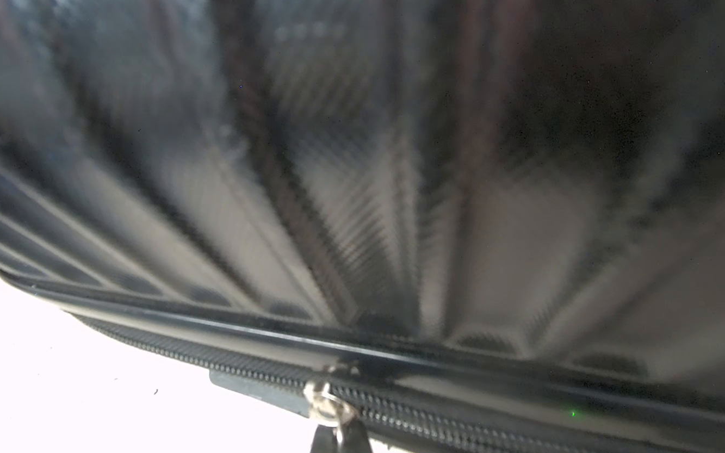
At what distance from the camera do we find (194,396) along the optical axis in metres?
0.217

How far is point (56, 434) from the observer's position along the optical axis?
0.216 metres

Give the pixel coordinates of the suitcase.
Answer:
(320, 124)

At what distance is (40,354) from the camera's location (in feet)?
0.812

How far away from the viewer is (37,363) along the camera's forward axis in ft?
0.799
